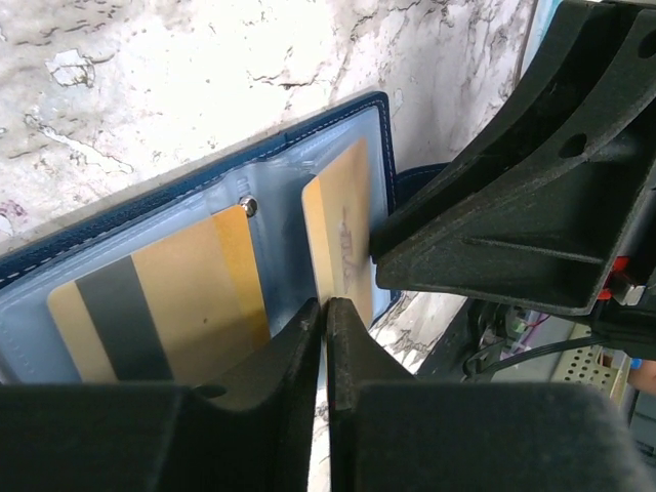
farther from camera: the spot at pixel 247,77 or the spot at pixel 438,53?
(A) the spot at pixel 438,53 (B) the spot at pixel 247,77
A

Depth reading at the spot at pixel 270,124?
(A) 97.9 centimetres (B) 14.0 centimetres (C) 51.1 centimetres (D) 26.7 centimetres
B

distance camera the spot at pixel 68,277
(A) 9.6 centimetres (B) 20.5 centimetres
A

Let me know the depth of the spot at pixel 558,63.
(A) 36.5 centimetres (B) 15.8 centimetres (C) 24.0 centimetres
B

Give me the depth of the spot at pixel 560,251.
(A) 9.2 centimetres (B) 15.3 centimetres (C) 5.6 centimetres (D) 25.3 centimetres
B

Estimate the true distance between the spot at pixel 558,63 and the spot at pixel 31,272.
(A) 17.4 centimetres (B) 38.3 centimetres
A

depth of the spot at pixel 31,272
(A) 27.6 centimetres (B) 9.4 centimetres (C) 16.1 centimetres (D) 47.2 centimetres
B

